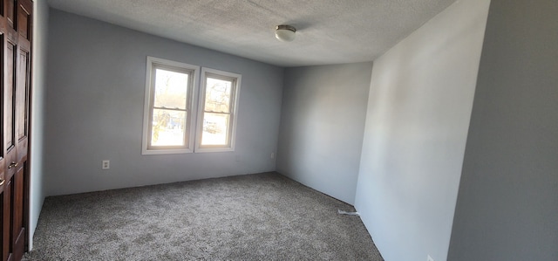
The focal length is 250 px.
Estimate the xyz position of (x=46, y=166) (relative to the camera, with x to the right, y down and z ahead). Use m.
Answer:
(-2.67, 0.41, 2.84)

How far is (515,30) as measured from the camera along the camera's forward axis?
1344mm

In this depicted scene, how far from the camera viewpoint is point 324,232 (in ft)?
8.98

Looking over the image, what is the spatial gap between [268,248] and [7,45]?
7.56 feet

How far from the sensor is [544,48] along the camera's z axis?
1.33m

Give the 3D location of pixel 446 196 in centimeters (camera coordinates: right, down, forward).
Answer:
(104, 41, 154)

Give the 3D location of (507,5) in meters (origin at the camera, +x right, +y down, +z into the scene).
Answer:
(1.23, -0.67, 1.33)

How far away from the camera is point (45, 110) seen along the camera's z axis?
2.71 m

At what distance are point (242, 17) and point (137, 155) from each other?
95.5 inches

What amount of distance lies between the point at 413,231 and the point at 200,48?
11.7 ft

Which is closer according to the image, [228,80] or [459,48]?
[459,48]

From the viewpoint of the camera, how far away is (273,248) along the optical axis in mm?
2352

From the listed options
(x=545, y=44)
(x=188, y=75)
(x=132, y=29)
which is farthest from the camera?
(x=188, y=75)

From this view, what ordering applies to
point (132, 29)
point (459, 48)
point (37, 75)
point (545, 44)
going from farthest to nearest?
point (132, 29)
point (37, 75)
point (459, 48)
point (545, 44)

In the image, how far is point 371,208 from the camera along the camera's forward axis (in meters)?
2.86

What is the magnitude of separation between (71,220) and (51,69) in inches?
65.6

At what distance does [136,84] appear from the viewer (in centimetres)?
332

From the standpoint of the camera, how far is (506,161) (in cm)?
141

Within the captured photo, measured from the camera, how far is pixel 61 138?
114 inches

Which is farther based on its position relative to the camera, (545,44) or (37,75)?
(37,75)

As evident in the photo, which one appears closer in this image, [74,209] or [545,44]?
[545,44]

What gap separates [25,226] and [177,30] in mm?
2354

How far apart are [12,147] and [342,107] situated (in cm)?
351
